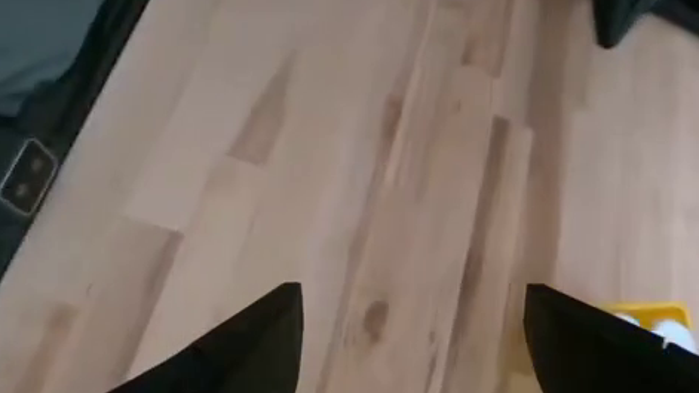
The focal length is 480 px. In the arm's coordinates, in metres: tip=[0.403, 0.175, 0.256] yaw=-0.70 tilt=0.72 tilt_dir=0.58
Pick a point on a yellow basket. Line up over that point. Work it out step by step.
Yellow basket: at (652, 313)
Going straight down, the gripper lands at: (302, 356)
Error right in the image ≈ 0.275 m
Error up in the image ≈ 0.035 m
Image right, in the arm's axes = (cos(yaw), sin(yaw)) = (cos(-0.70), sin(-0.70)) = (0.765, -0.644)
Image up, in the arm's axes = (-sin(yaw), cos(yaw)) = (0.644, 0.765)
Move = error right × image right + error up × image up = 0.275 × (0.765, -0.644) + 0.035 × (0.644, 0.765) = (0.233, -0.150) m
New position = tip + move = (0.403, 0.175) + (0.233, -0.150) = (0.636, 0.025) m
Length of the move = √(0.233² + (-0.150)²) = 0.277 m
Lined up before moving (within 0.02 m)? 0.277 ≥ 0.02, so no
